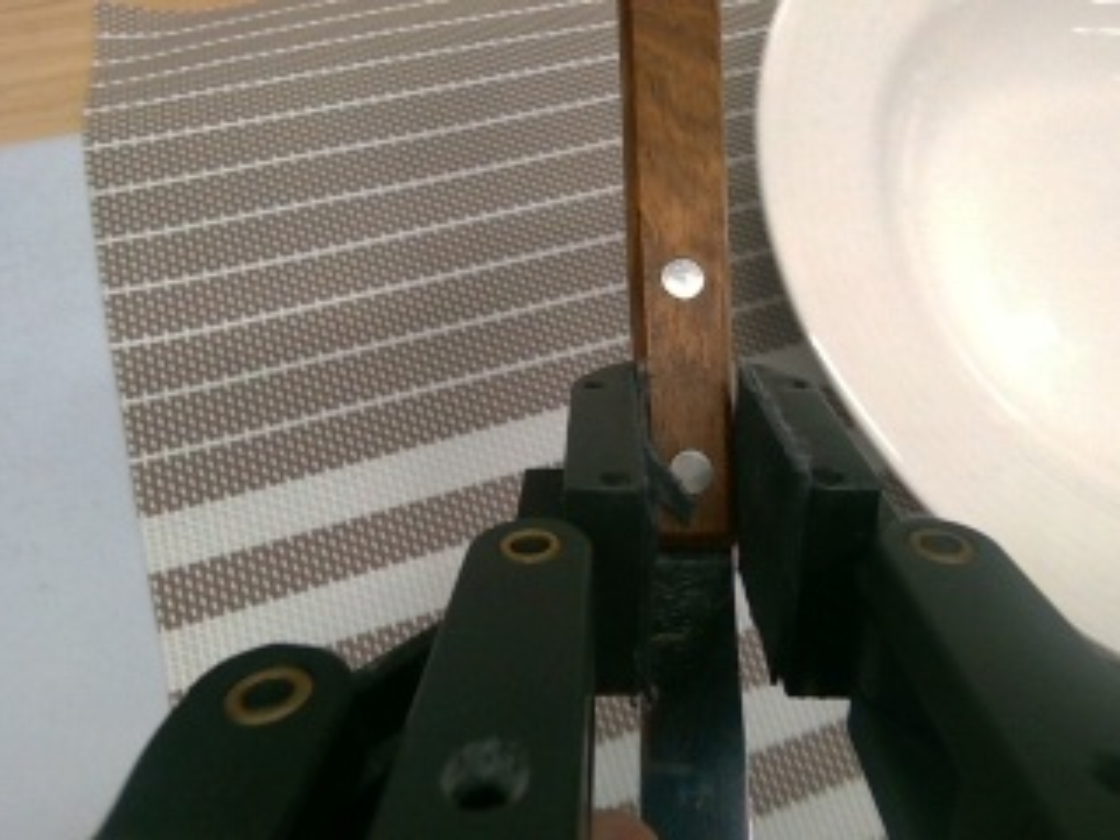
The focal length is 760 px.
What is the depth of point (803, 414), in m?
0.086
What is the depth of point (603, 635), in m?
0.076
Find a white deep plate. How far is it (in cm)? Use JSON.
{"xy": [1055, 166], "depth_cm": 19.6}
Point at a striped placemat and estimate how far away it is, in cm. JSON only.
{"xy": [355, 148], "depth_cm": 18.4}
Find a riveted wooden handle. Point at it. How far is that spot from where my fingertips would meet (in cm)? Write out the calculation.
Where the fingertips would meet: pixel (677, 433), depth ≈ 11.2 cm
Riveted wooden handle: pixel (677, 166), depth ≈ 9.9 cm
Forward = object depth - fingertip depth = 9.9 - 11.2 = -1.3 cm
Right of the fingertips ≈ -0.1 cm
Down from the fingertips ≈ -3.5 cm
Total distance = √(forward² + right² + down²) = √((-1.3)² + (-0.1)² + (-3.5)²) = 3.7 cm
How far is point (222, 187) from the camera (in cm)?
17.6
